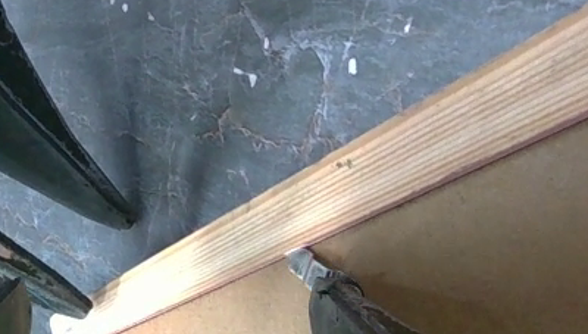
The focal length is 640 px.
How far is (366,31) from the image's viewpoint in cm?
15.6

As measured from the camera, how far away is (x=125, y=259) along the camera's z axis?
0.723 ft

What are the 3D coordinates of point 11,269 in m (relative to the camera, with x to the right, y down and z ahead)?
(-0.079, 0.028, 0.165)

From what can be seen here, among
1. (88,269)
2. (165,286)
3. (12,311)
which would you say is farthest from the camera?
(88,269)

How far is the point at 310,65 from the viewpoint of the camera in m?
0.17

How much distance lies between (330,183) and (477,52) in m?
0.04

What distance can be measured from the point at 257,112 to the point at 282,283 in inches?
1.85

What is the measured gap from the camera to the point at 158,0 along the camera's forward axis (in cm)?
19.8

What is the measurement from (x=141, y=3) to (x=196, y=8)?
2.6 centimetres

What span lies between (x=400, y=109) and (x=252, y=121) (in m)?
0.04

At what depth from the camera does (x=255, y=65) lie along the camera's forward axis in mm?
177

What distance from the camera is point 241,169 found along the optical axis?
18.3 centimetres

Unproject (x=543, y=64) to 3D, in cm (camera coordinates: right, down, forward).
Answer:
(4.3, -1.8, 12.4)

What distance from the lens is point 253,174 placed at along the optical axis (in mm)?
180

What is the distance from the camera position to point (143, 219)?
21.2 centimetres

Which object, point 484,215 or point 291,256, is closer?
point 484,215

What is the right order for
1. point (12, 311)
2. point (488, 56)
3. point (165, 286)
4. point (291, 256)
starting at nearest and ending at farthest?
1. point (12, 311)
2. point (488, 56)
3. point (291, 256)
4. point (165, 286)

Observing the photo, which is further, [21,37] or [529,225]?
[21,37]

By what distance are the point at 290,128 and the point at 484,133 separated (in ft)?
0.18

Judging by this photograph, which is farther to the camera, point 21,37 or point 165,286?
point 21,37

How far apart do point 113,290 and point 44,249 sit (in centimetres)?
7.4

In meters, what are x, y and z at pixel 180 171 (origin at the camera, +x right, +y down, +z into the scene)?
(-0.036, 0.001, 0.199)

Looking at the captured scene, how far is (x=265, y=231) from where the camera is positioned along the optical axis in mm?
162
